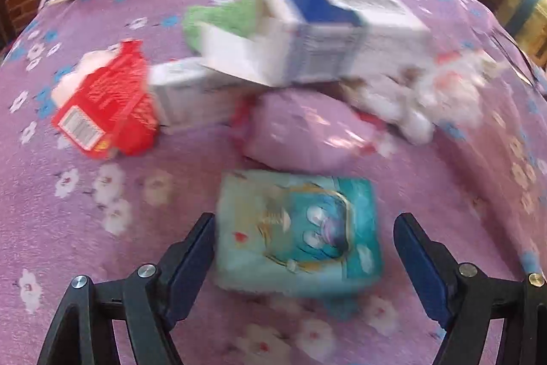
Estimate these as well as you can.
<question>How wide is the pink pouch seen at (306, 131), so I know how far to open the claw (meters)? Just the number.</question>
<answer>0.041</answer>
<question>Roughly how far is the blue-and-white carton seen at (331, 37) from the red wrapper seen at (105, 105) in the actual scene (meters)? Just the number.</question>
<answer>0.153</answer>
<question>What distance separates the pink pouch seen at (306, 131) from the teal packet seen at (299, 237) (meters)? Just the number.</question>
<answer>0.051</answer>
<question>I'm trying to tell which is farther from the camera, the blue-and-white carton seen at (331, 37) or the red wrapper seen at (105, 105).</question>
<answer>red wrapper</answer>
